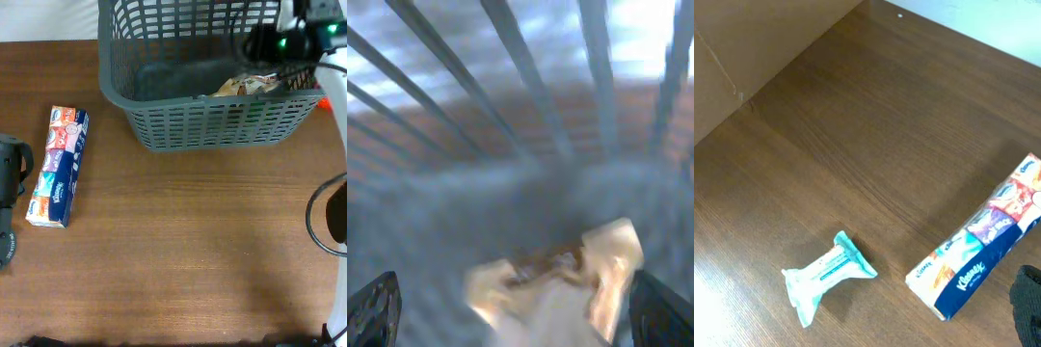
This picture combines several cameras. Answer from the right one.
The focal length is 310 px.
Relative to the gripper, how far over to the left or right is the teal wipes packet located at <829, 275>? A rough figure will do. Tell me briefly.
Maybe 43 mm to the left.
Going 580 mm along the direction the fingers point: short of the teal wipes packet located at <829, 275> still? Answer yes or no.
No.
